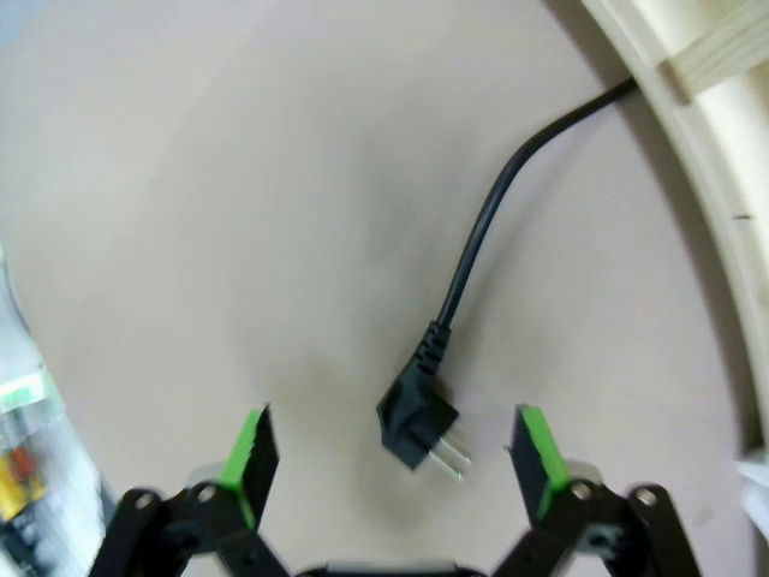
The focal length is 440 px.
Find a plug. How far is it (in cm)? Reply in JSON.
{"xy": [417, 420], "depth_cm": 19.3}
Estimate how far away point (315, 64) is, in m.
0.21
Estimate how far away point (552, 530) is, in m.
0.08
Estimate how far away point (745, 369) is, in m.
0.20
